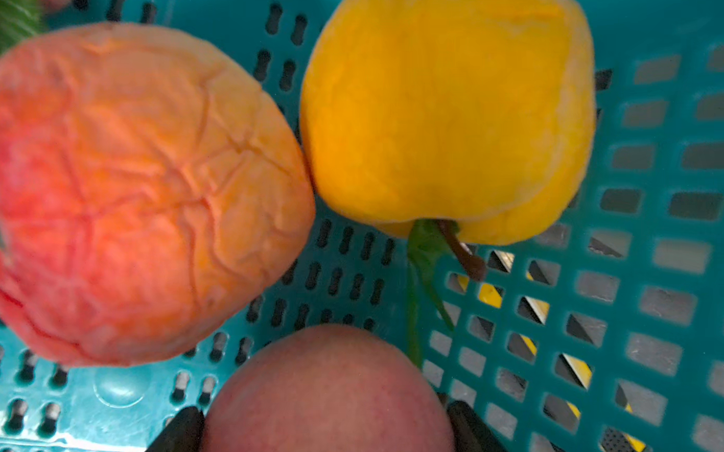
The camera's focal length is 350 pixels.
10 centimetres: is the peach seen at (327, 443) farther than that from the camera? True or false?
Answer:
false
Can you estimate how far the yellow fruit seen at (447, 92) is from the peach seen at (327, 443)? Don't use digits.
Answer:
seven centimetres
Can you tell how far the yellow fruit seen at (447, 92) is from the camera? Don't use digits.
Answer:
seven centimetres
what is distance of the spot at (693, 277) to the camera
Don't use digits.
Answer:
nine centimetres
Which is farther out, the spot at (237, 32) or the spot at (453, 43)?
Answer:
the spot at (237, 32)
Between the spot at (604, 234) and the spot at (366, 141), what's closest to the camera?
Answer:
the spot at (366, 141)
Where along the depth axis is the spot at (359, 82), counting from the camera? Don't use digits.
Answer:
seven centimetres
the camera and the spot at (240, 25) less than 20 centimetres apart? True or false?
Answer:
true
